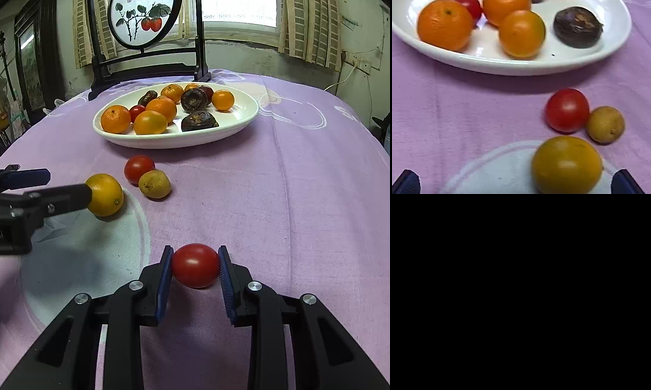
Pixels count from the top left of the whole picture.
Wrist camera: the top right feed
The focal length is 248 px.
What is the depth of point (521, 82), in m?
0.195
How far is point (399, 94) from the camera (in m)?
0.174
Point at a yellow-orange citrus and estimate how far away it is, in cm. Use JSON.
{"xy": [567, 168], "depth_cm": 12.3}
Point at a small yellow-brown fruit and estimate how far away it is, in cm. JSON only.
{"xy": [605, 123], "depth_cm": 15.6}
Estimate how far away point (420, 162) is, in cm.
14.6
